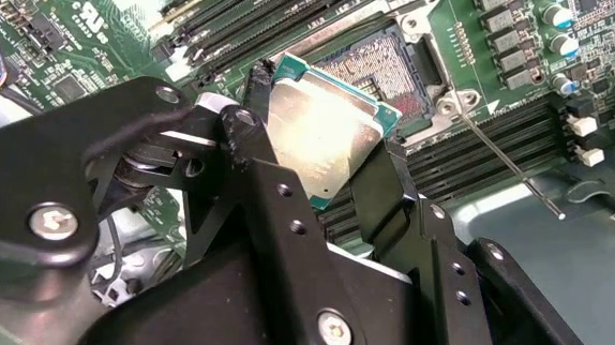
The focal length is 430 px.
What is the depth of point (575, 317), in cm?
17.1
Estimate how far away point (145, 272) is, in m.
0.298
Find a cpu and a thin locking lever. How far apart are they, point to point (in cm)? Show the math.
Cpu: pixel (325, 123), depth ≈ 14.2 cm
Thin locking lever: pixel (508, 161), depth ≈ 21.6 cm
Offset in the image plane ≈ 10.1 cm
Depth offset = 21.6 − 14.2 = 7.4 cm
Straight-line distance = √(offset in the image plane² + depth offset²) = √(10.1² + 7.4²) = 12.5 cm
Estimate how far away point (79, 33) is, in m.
0.191
